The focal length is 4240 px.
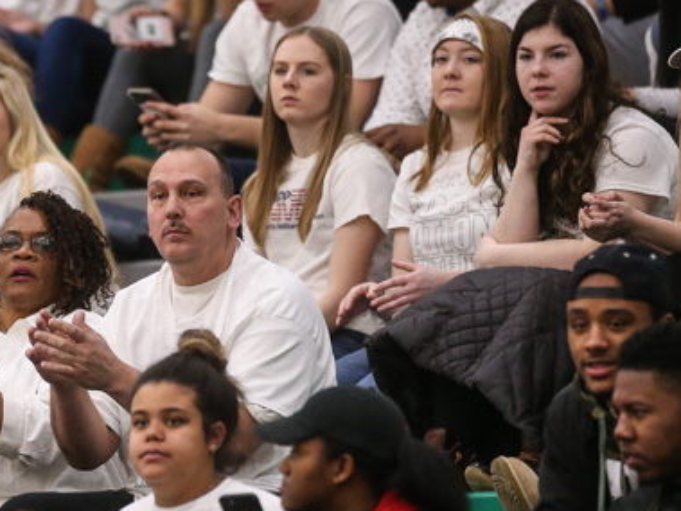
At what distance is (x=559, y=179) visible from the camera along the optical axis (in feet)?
40.4

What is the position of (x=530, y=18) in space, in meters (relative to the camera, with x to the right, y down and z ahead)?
(0.56, -0.69, 12.48)

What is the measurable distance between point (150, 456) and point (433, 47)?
4098 millimetres

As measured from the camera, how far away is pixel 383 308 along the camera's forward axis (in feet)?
39.9

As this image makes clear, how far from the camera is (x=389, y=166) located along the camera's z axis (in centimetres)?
1366

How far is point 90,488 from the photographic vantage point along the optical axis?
11445mm

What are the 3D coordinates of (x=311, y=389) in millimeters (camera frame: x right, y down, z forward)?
(-74, 346, 10959)

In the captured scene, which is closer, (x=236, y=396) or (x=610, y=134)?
(x=236, y=396)

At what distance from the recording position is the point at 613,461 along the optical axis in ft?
30.6

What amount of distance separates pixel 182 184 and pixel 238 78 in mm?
4827

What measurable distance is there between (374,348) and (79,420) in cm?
107

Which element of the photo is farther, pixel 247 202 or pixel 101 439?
pixel 247 202

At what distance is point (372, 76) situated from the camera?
15.5 m

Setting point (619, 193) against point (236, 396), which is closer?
point (236, 396)

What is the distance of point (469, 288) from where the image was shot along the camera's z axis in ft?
38.0

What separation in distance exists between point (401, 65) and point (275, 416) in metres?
4.52

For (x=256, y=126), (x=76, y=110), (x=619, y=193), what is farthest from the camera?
(x=76, y=110)

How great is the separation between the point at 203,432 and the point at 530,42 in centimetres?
299

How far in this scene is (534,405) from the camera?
10992 millimetres

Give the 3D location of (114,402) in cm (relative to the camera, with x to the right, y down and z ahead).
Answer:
(-60, 39, 1132)

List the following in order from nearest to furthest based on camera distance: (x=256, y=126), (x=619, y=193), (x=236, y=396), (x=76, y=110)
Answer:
(x=236, y=396) < (x=619, y=193) < (x=256, y=126) < (x=76, y=110)

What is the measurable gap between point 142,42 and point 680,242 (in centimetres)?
593

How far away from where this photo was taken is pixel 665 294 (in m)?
9.24
